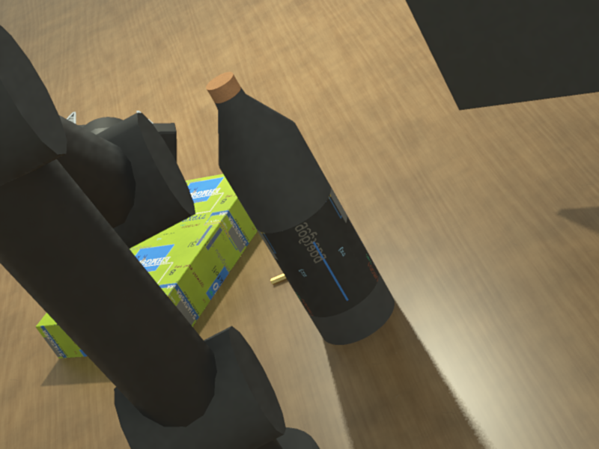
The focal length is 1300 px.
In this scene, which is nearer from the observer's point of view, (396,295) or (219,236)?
(396,295)

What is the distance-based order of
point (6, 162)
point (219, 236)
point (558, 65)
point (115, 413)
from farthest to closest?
point (219, 236)
point (115, 413)
point (558, 65)
point (6, 162)

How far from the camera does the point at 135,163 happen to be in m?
1.131

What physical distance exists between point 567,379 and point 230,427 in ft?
1.002

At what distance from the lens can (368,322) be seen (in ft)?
4.462

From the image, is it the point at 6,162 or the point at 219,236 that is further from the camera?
the point at 219,236

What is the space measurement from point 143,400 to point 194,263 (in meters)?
0.497

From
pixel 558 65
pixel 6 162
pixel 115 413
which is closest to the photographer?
pixel 6 162

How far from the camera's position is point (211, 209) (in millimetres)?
1656

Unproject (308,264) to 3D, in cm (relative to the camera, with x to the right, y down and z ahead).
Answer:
(0.9, 4.1, 132.0)

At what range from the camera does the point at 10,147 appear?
859mm

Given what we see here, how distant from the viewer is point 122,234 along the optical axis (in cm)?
115.2

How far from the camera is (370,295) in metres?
1.355

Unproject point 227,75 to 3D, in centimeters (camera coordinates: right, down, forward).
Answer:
(-7.0, -14.4, 126.5)

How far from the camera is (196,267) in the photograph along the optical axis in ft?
5.159

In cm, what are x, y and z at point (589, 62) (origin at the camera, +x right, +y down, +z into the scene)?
(29.0, -16.2, 130.5)

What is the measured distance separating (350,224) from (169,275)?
1.017 ft

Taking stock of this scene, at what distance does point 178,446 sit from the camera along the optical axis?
1115 mm

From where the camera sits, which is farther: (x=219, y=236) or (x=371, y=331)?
(x=219, y=236)

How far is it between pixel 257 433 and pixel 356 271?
0.889 ft

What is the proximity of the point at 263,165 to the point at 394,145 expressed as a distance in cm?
45.6

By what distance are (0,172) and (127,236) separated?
288 millimetres

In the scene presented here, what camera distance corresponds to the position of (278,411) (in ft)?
3.851
